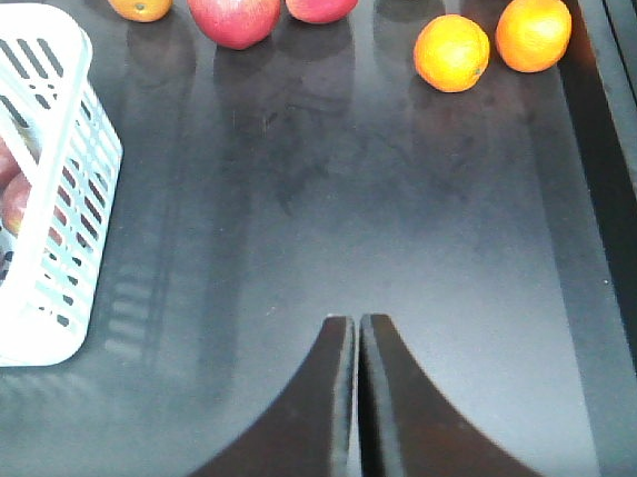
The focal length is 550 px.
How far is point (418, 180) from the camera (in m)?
0.539
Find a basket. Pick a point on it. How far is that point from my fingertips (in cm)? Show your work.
Where the fingertips would meet: at (355, 359), depth ≈ 12.0 cm
Basket: at (50, 264), depth ≈ 39.9 cm
Ahead = object depth − fingertip depth = 39.9 − 12.0 = 27.9 cm
Right of the fingertips ≈ -21.9 cm
Down from the fingertips ≈ 0.0 cm
Total distance = √(ahead² + right² + down²) = √(27.9² + (-21.9)² + 0.0²) = 35.5 cm
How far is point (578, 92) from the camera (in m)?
0.553
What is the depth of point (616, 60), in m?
0.518
